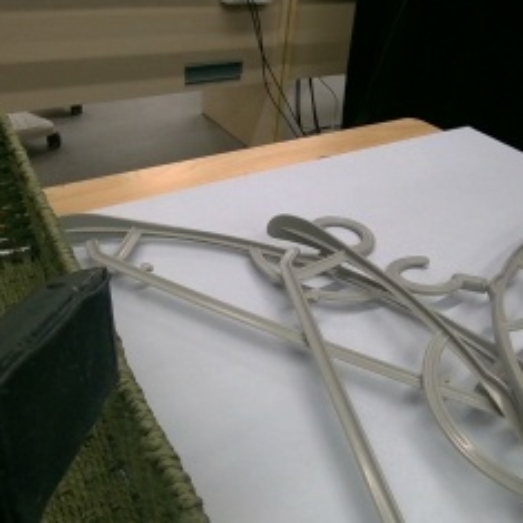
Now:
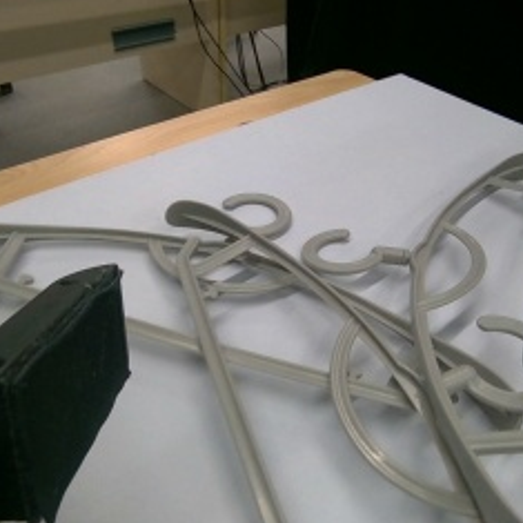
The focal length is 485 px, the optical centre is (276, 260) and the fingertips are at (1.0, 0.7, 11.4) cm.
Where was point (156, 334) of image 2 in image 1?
[268, 327]
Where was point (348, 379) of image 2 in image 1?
[439, 381]
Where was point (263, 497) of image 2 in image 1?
[370, 471]
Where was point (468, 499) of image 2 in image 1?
out of view
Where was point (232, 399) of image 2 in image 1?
[337, 386]
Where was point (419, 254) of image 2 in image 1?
[497, 284]
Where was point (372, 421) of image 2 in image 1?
[459, 422]
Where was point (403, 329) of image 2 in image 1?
[483, 347]
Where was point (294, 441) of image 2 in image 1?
[386, 432]
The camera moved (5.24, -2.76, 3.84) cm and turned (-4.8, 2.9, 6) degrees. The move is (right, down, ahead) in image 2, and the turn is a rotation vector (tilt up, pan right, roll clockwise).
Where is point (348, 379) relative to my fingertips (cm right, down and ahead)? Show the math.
Match in image 1: (439, 381)
Lens distortion: small
With the camera's turn undone = (439, 381) rotated by (4.8, -2.9, -6) degrees = (419, 321)
Parallax in x = 419 − 348 = 71 px
Pixels from centre = 419 − 276 = 143 px
Depth = (focal length × move right − pixels from centre × move ahead) ÷ parallax = (485 × 5.24 − 143 × 3.84) ÷ 71 = (2541.4 − 549.12) ÷ 71 = 1992.28 ÷ 71 = 28.1 cm
Right of the camera = (x − centre x) × depth ÷ focal length = (348 − 276) × 28.1 ÷ 485 = 4.2 cm
Down from the camera = (y − centre y) × depth ÷ focal length = (379 − 260) × 28.1 ÷ 485 = 6.9 cm
Offset = (right, down, depth) − fingertips = (4.2, 6.9, 28.1) − (1.0, 0.7, 11.4) = (3.2, 6.2, 16.7) cm
Between the fingers? no
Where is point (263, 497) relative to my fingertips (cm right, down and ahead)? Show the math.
Match in image 1: (370, 471)
Lens distortion: small
With the camera's turn undone = (370, 471) rotated by (4.8, -2.9, -6) degrees = (361, 413)
Parallax in x = 361 − 263 = 98 px
Pixels from centre = 361 − 276 = 85 px
Depth = (focal length × move right − pixels from centre × move ahead) ÷ parallax = (485 × 5.24 − 85 × 3.84) ÷ 98 = (2541.4 − 326.4) ÷ 98 = 2215 ÷ 98 = 22.6 cm
Right of the camera = (x − centre x) × depth ÷ focal length = (263 − 276) × 22.6 ÷ 485 = -0.6 cm
Down from the camera = (y − centre y) × depth ÷ focal length = (497 − 260) × 22.6 ÷ 485 = 11.0 cm
Offset = (right, down, depth) − fingertips = (-0.6, 11.0, 22.6) − (1.0, 0.7, 11.4) = (-1.6, 10.3, 11.2) cm
Between the fingers? no
